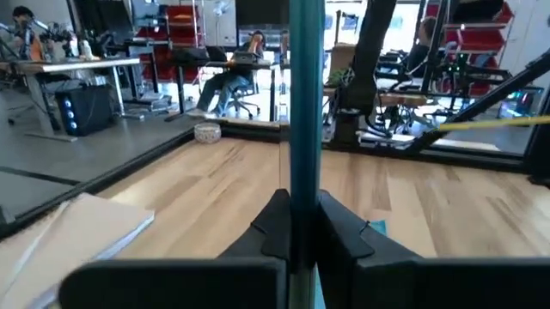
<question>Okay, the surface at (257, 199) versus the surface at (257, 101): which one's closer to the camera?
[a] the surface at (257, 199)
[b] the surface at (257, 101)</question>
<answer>[a]</answer>
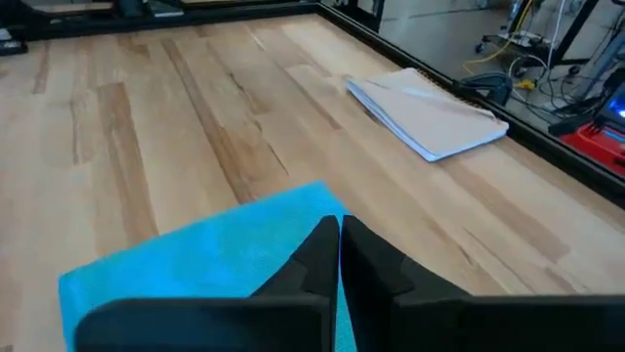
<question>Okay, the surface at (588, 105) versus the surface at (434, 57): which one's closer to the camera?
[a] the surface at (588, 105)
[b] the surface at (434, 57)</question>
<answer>[a]</answer>
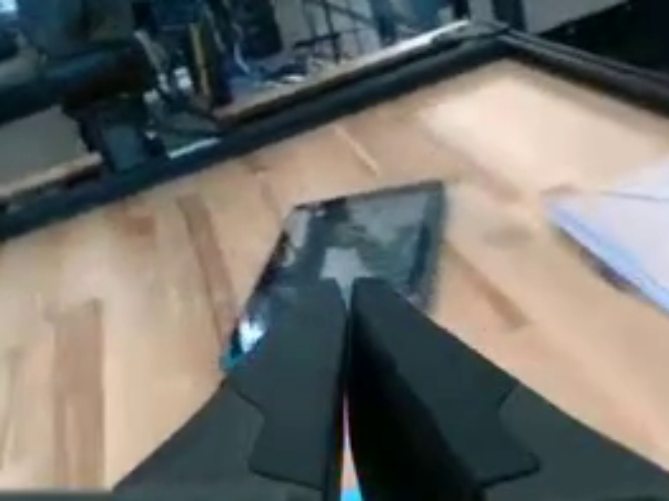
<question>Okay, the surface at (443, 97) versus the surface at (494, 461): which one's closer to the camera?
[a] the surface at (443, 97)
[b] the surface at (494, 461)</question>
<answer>[b]</answer>
